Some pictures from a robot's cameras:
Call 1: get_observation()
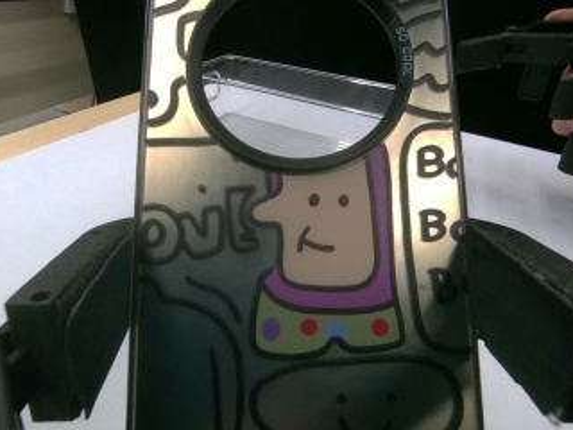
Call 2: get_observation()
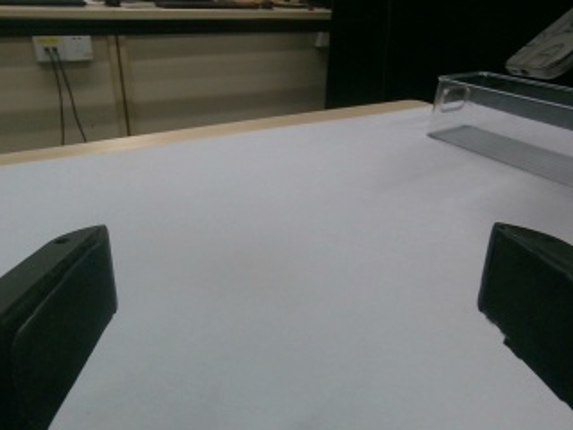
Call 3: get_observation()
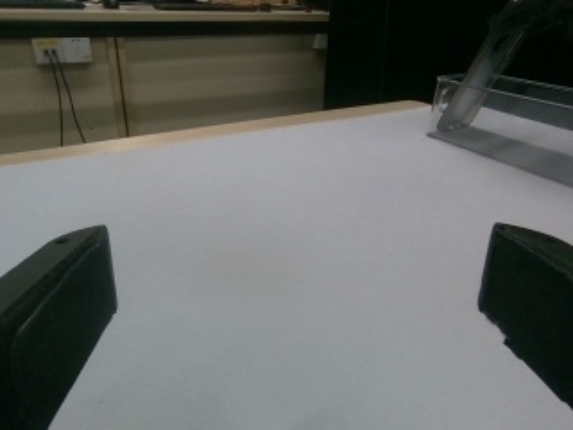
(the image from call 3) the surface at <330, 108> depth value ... 155 cm.
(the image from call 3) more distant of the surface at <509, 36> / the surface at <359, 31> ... The surface at <359, 31>.
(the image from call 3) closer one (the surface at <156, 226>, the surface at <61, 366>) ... The surface at <61, 366>.
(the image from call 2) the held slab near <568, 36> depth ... 29 cm.
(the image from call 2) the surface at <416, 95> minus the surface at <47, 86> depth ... 19 cm.
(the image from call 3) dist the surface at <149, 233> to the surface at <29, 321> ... 23 cm.
